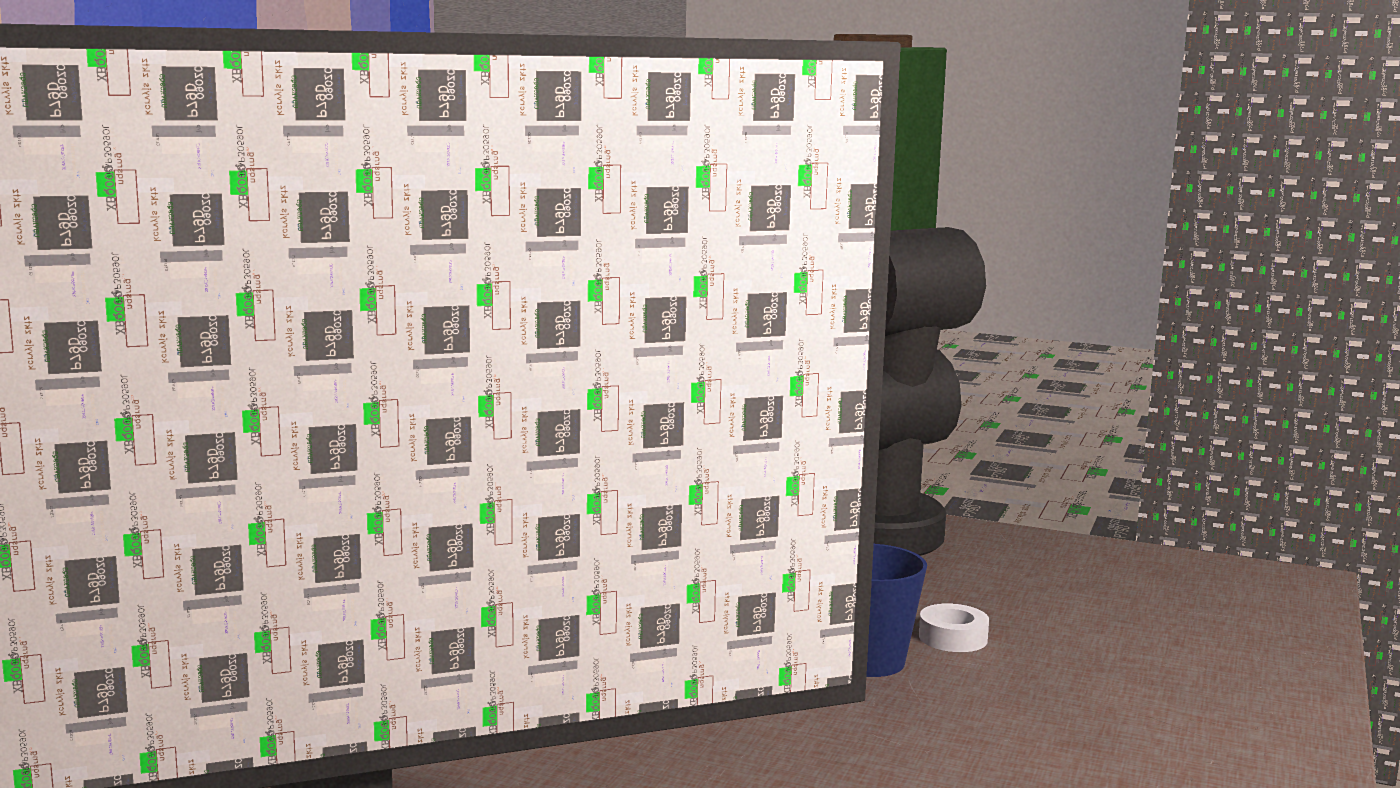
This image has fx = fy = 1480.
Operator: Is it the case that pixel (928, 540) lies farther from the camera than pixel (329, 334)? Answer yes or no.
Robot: Yes
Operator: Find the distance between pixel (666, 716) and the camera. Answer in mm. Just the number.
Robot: 742
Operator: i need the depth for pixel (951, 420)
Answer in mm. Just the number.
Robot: 1401
